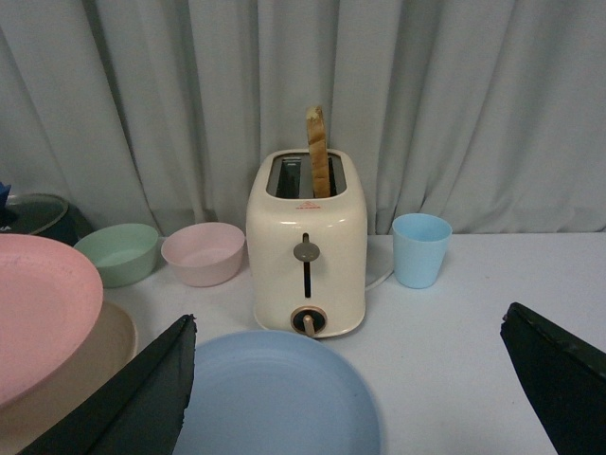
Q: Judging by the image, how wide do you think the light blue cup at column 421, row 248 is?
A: Roughly 6.6 cm.
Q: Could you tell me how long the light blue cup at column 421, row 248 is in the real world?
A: Roughly 10.2 cm.
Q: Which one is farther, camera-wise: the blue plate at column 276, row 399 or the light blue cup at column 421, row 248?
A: The light blue cup.
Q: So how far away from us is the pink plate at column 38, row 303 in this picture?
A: Roughly 36.3 cm.
